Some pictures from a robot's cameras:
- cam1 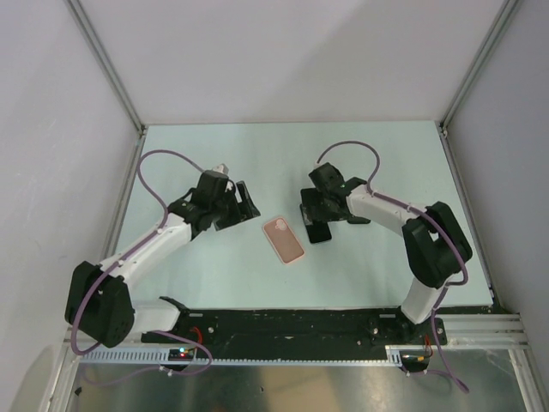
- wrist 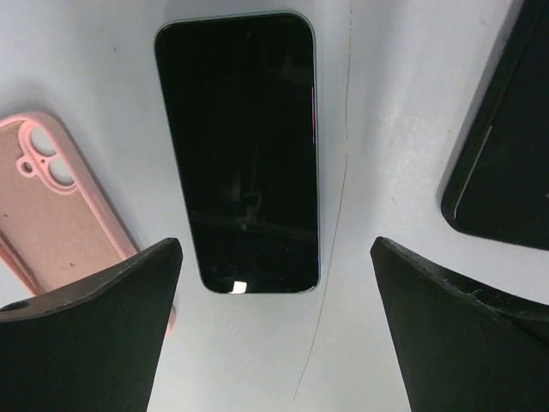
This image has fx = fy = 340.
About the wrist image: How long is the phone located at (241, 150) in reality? The real-world length of the phone located at (241, 150) comes to approximately 148 mm.
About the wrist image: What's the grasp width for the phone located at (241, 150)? The span of the phone located at (241, 150) from edge to edge is 71 mm.
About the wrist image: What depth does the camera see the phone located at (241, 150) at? Measured from the camera, the phone located at (241, 150) is 168 mm away.
